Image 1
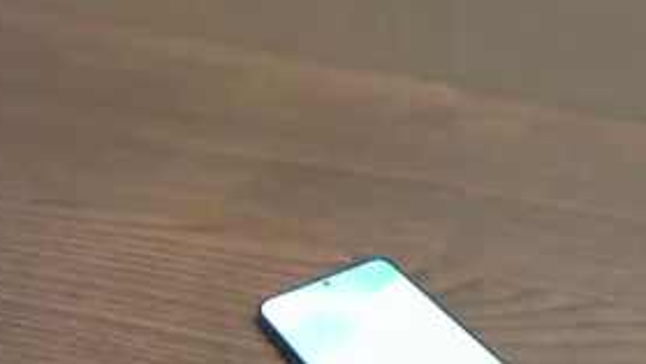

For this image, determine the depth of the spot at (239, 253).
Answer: 406 millimeters
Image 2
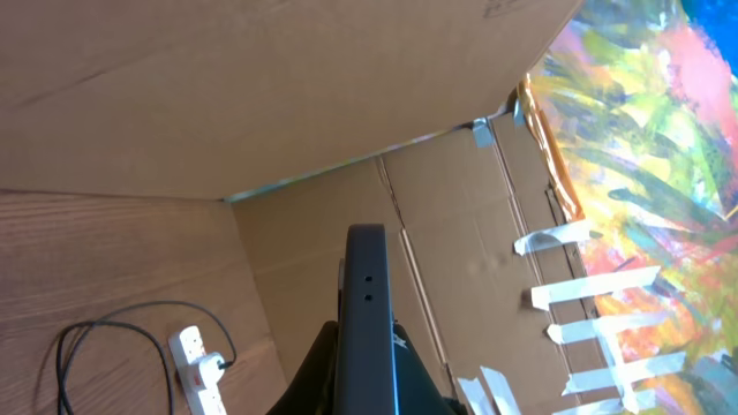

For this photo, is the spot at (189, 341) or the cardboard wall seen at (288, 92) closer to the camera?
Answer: the cardboard wall seen at (288, 92)
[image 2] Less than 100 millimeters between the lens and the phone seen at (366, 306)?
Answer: yes
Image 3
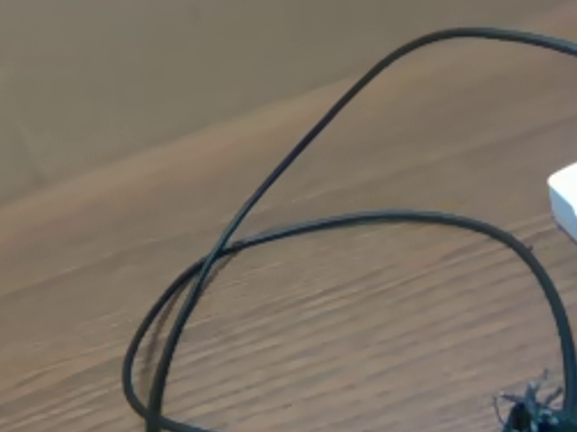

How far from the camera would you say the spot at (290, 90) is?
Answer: 627 millimeters
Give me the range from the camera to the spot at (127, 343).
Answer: 430 millimeters
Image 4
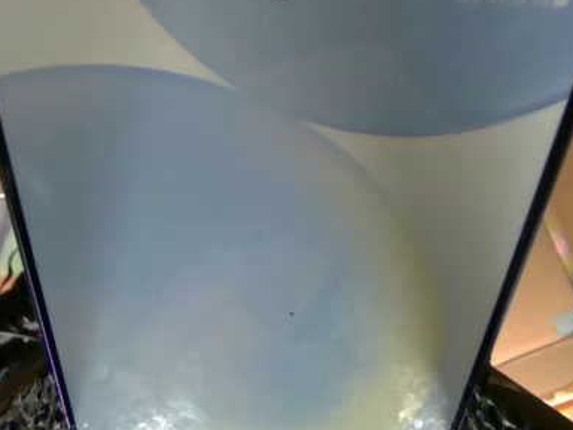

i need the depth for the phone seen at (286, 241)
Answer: 74 millimeters
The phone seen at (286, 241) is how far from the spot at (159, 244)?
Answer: 19 millimeters
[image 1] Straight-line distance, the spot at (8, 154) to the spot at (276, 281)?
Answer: 194 millimeters
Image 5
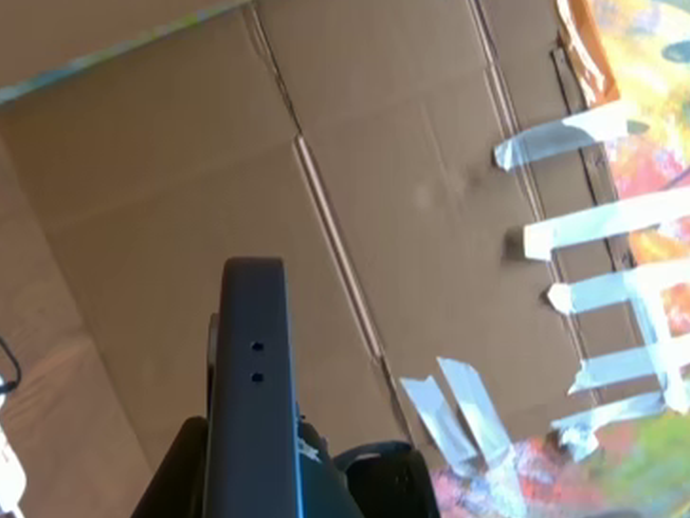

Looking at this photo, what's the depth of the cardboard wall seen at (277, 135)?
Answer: 929 millimeters
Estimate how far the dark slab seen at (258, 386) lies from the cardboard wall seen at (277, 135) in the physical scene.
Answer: 871 millimeters
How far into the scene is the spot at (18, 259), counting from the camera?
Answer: 835 millimeters
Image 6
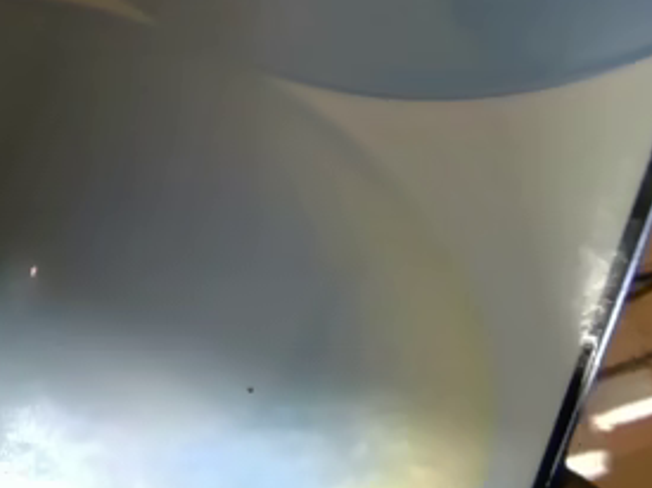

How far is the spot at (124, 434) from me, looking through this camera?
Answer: 79 millimeters
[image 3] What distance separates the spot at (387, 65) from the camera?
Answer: 622 millimeters
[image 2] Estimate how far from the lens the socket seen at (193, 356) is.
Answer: 655 millimeters
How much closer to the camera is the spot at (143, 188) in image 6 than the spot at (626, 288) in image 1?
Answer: 320 millimeters
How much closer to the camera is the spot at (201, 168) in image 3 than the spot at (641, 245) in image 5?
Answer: 446 millimeters
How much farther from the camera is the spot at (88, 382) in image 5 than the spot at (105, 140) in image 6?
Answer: 857 millimeters
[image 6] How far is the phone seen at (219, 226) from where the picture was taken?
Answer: 68 millimeters
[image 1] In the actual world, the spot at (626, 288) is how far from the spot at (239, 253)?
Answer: 207 millimeters
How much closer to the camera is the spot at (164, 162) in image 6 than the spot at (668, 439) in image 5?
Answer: 1048 millimeters
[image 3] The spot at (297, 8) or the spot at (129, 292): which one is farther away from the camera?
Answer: the spot at (297, 8)
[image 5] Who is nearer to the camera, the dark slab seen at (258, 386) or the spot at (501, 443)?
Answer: the dark slab seen at (258, 386)
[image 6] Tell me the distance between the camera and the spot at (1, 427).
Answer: 77 millimeters
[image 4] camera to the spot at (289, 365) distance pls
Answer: 85 millimeters
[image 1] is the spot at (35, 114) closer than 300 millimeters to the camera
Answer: no
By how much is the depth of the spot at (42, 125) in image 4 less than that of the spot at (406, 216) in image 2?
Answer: 947 millimeters
